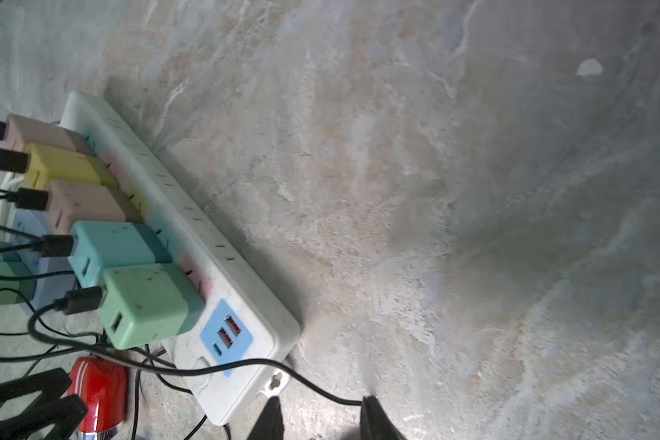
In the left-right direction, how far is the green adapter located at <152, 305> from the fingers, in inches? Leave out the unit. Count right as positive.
-3.7

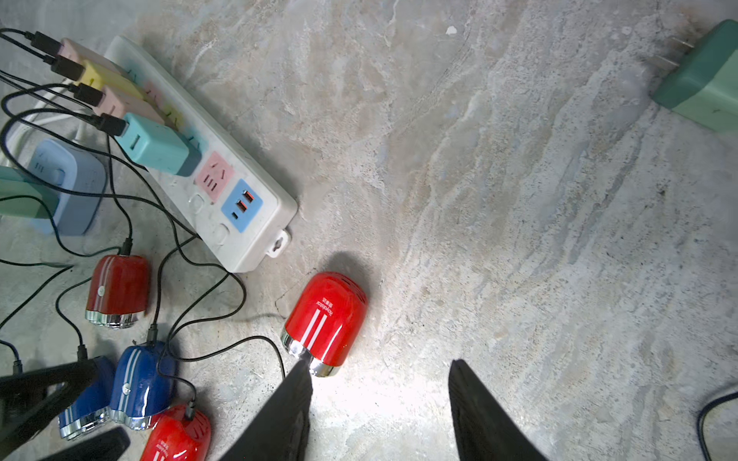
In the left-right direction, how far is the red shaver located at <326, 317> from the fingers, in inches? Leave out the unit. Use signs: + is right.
-1.5

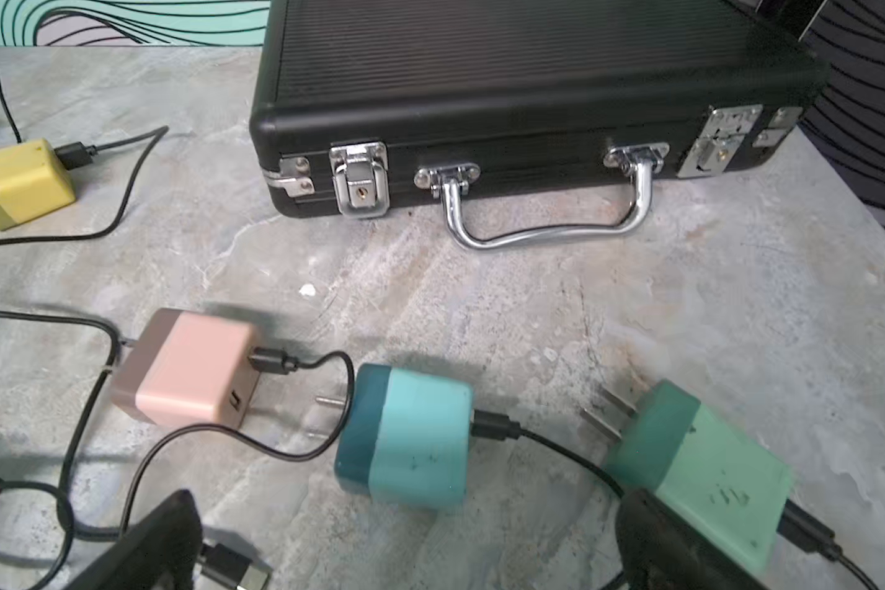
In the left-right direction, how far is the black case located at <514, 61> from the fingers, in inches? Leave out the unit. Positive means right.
2.4

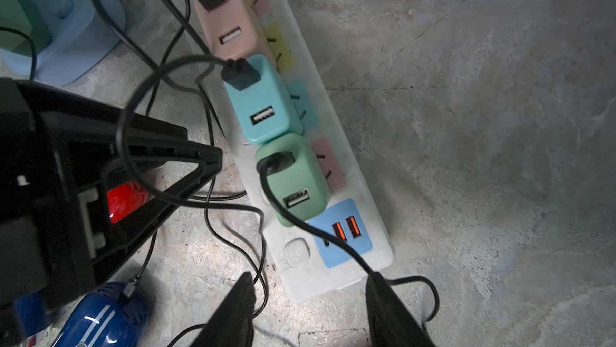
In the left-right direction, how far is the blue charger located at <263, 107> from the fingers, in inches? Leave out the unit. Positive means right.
-0.9

